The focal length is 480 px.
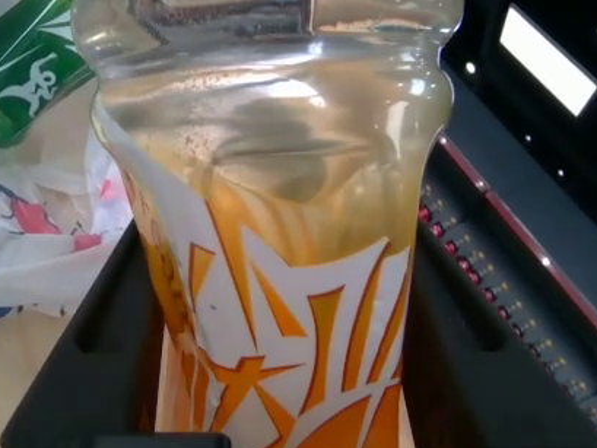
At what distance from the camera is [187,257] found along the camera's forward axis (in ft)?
0.26

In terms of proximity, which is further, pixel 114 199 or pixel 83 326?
pixel 114 199

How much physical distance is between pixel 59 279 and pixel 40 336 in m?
0.06

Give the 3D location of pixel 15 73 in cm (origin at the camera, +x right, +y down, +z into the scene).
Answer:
(-17.2, -9.2, 27.0)

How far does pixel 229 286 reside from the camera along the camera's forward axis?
0.260 ft

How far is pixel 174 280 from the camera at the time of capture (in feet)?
0.28

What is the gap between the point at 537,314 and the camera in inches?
96.47

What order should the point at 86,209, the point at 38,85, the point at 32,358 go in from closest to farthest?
1. the point at 32,358
2. the point at 38,85
3. the point at 86,209

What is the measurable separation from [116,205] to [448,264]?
26.0cm

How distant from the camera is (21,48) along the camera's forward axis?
0.27m

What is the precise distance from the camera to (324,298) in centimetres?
8.1

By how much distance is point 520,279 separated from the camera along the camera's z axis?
2551 mm

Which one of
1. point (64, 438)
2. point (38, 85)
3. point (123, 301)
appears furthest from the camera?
point (38, 85)

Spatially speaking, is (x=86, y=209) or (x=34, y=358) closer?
(x=34, y=358)

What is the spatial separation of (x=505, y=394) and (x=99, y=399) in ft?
0.20

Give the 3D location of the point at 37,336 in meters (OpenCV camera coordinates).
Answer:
(-0.148, 0.064, 0.251)

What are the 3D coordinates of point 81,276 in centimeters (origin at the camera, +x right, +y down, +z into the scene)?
(-11.0, 2.7, 22.9)

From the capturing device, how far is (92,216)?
0.31m

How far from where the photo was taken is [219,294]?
0.08 metres

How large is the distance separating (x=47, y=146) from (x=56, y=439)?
31.1 centimetres

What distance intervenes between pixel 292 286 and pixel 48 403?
42 millimetres

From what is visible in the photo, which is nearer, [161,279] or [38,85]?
[161,279]
